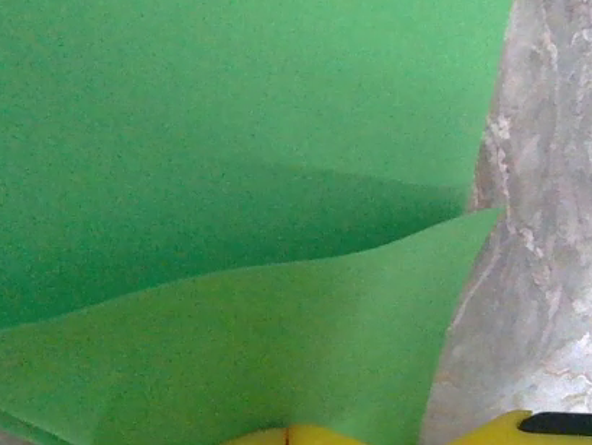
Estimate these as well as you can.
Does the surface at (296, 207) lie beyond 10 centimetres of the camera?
no

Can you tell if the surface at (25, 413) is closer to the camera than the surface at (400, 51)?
yes

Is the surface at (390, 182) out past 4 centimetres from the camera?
yes

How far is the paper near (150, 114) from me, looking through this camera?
6.1 centimetres

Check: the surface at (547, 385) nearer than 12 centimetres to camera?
no

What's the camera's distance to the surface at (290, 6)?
7.0 centimetres

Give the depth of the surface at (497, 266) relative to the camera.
12.5 centimetres

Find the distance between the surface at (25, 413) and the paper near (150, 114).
3.5 centimetres

